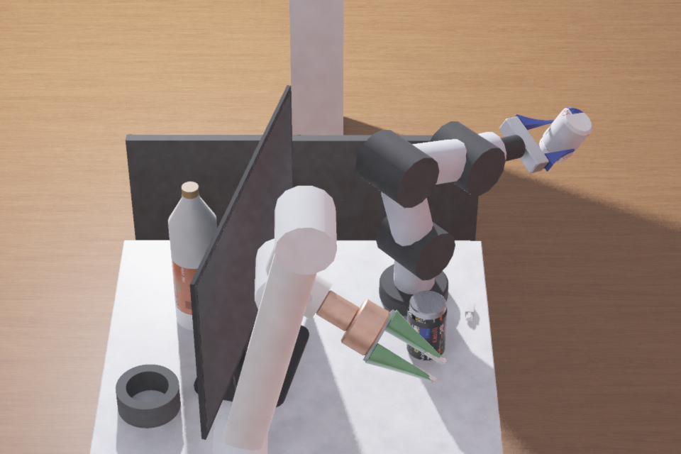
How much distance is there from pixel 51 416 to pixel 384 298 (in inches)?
46.56

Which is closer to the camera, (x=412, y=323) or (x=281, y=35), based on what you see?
(x=412, y=323)

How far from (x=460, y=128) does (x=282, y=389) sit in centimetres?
59.0

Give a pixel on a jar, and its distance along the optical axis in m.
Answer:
(428, 320), 2.936 m

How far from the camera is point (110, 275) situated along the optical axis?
432.9cm

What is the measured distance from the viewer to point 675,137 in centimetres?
481.3

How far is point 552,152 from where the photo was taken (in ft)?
10.56

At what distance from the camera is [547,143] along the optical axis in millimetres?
3219

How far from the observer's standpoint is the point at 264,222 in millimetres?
2897

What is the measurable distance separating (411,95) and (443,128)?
76.90 inches

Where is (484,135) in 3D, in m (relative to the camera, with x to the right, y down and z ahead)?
(0.271, -0.173, 3.063)

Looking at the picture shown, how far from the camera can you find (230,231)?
2.67 meters

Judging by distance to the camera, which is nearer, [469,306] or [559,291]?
[469,306]

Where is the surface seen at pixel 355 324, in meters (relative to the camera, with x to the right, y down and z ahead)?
(0.022, 0.151, 2.506)

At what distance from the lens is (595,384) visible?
401.5 cm

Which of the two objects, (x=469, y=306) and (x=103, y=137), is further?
(x=103, y=137)

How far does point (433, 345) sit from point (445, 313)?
0.07 m

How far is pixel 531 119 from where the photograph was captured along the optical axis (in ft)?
10.48
